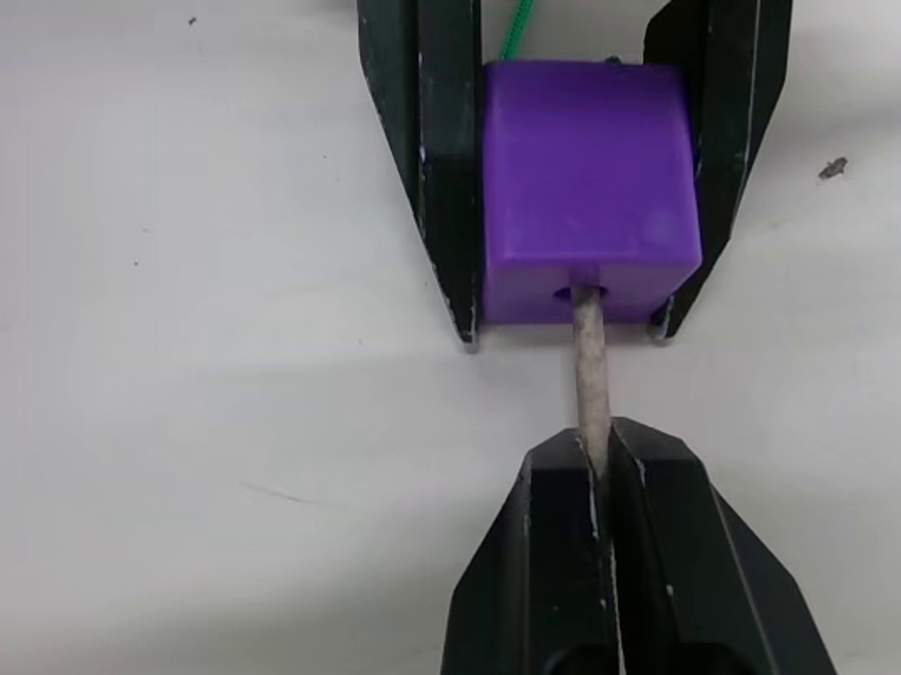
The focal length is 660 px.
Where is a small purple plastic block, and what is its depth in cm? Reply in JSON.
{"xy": [590, 191], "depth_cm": 8.8}
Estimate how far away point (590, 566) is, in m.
0.06
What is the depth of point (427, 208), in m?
0.09
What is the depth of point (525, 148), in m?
0.09
